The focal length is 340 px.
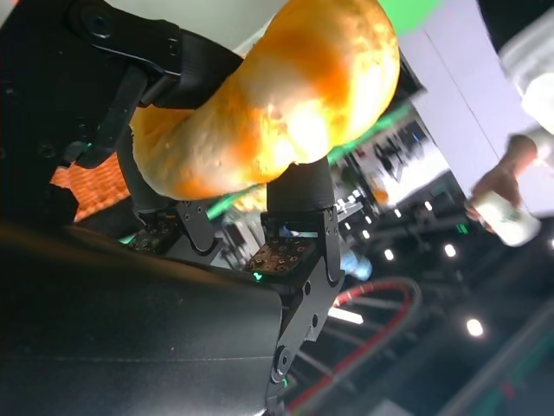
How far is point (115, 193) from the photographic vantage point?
0.390 meters

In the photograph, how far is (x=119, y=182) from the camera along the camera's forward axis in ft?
1.277

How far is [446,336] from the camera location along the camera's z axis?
3.291 metres

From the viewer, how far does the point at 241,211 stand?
969 mm

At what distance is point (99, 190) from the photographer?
37.8cm

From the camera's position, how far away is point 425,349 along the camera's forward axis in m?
3.296

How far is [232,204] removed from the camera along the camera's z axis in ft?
3.051

